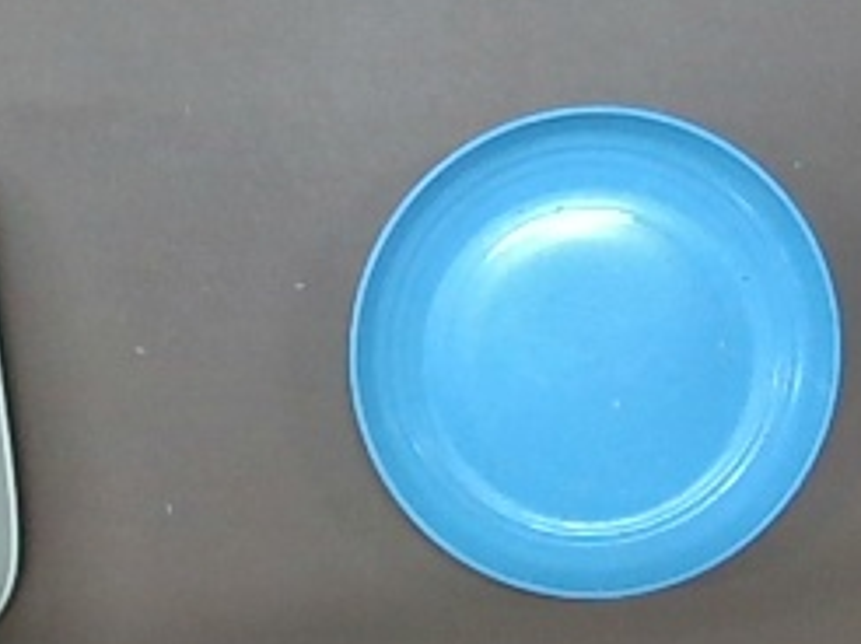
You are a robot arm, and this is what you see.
> Once the photo is flipped left to right, which side of the frame holds the plate at (600,334), right or left?
Left.
> Which edge of the photo, left or right, is the plate at (600,334) farther from?
Left.
